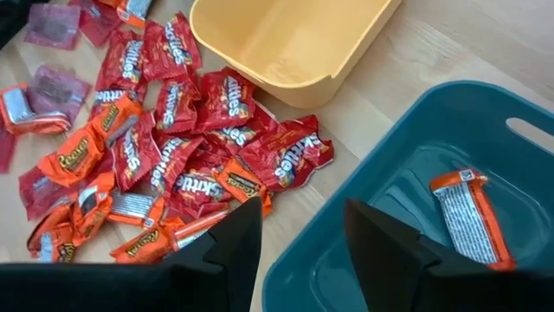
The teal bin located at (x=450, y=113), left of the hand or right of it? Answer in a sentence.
Measured against the claw, the teal bin located at (x=450, y=113) lies right.
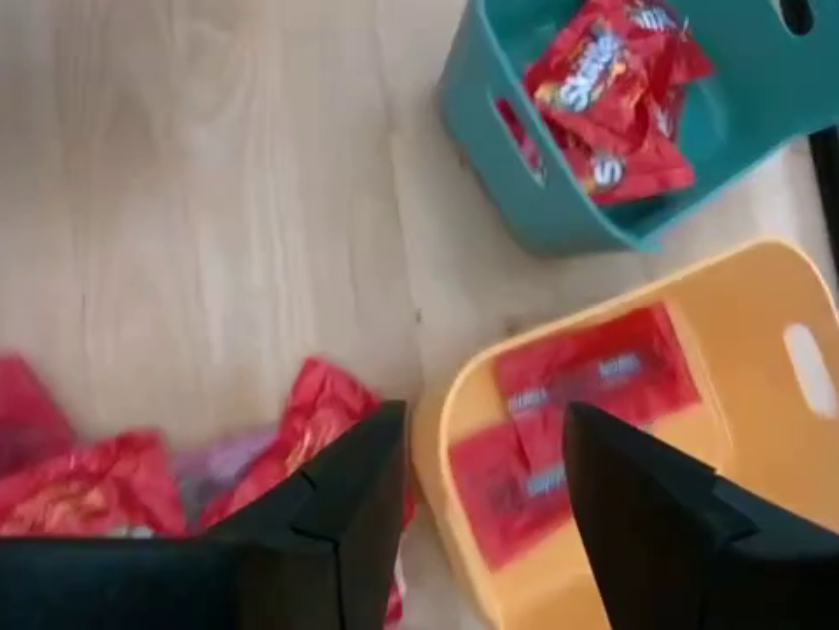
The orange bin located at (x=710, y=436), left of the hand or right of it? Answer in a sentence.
Measured against the claw, the orange bin located at (x=710, y=436) lies right.
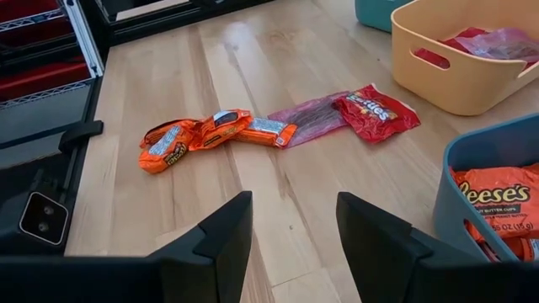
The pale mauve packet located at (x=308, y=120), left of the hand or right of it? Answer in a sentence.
Measured against the claw, the pale mauve packet located at (x=308, y=120) lies right.
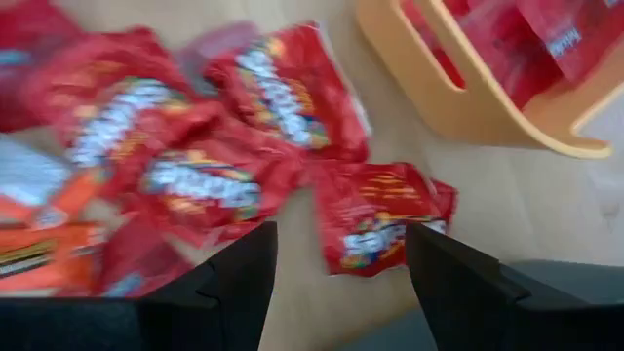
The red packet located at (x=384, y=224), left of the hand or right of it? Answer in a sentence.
Measured against the claw, the red packet located at (x=384, y=224) lies right.
